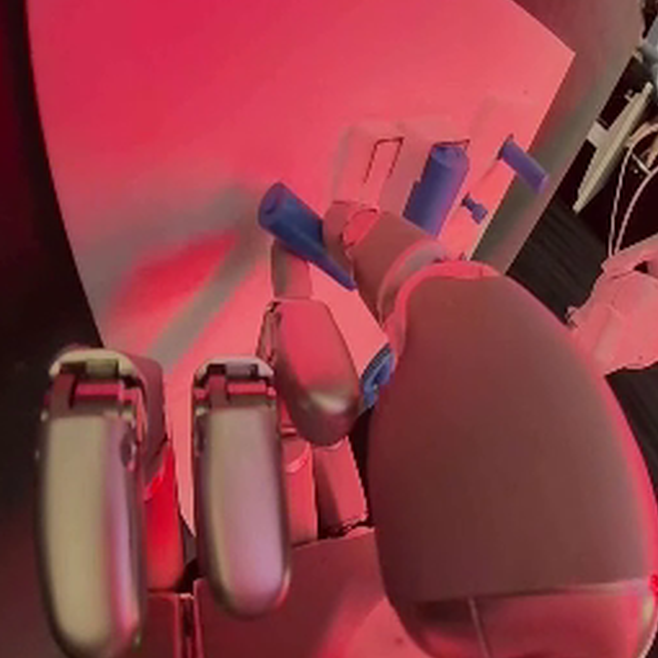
Find a peg and give the pixel.
(295, 225)
Estimate depth: pixel (357, 76). Use cm.
11.9 cm
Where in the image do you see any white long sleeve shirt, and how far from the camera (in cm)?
I can't see the white long sleeve shirt here.
